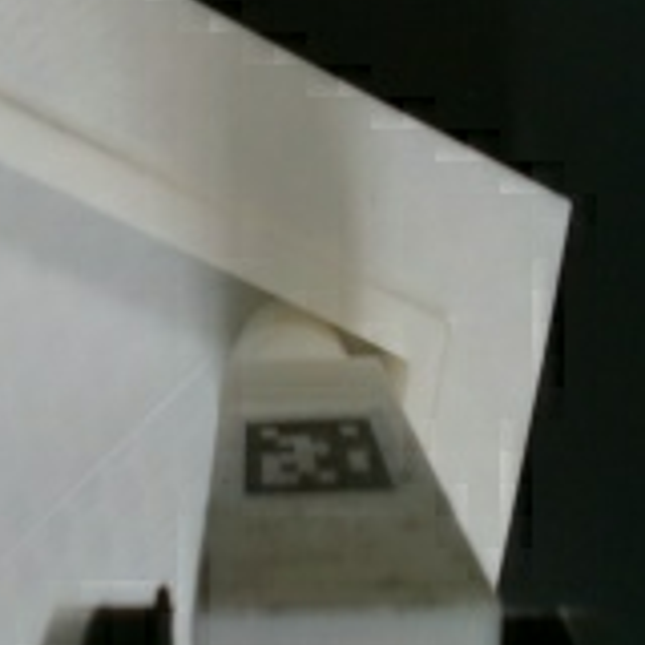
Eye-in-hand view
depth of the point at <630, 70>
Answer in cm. 16.2
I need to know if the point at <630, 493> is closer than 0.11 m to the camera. No
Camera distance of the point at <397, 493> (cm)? 7.6
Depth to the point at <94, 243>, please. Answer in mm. 147
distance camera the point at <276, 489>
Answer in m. 0.076
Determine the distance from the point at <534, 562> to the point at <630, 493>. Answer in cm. 2.7
